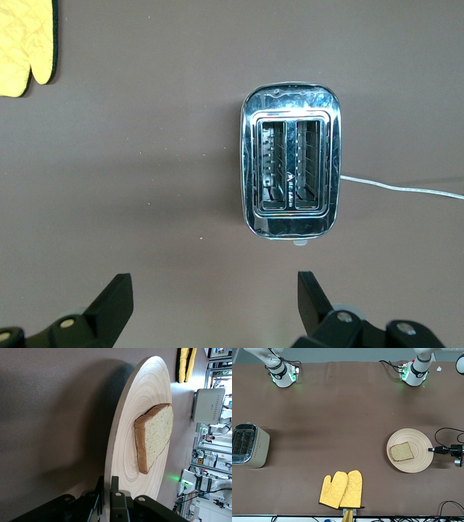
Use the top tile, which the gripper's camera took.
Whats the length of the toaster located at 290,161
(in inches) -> Somewhere around 9.6 inches.
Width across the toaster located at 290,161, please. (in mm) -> About 150 millimetres across.
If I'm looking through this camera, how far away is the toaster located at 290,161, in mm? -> 443 millimetres or so.
